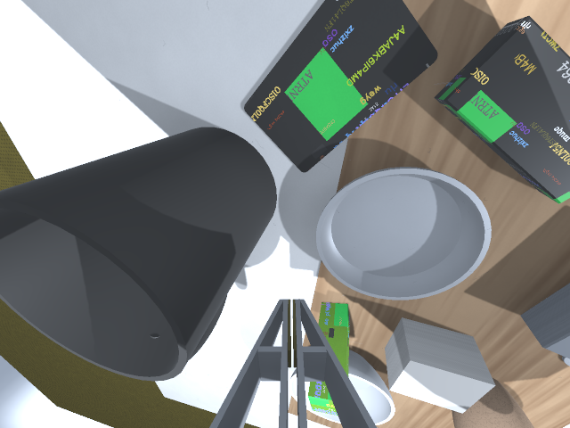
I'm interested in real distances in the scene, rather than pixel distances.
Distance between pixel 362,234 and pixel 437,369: 4.1 inches
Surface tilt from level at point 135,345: 90 degrees
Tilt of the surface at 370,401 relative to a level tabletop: 59 degrees
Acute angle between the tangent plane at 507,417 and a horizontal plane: 85 degrees
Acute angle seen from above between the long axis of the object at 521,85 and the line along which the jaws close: 36 degrees
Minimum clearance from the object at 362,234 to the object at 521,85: 0.7 inches
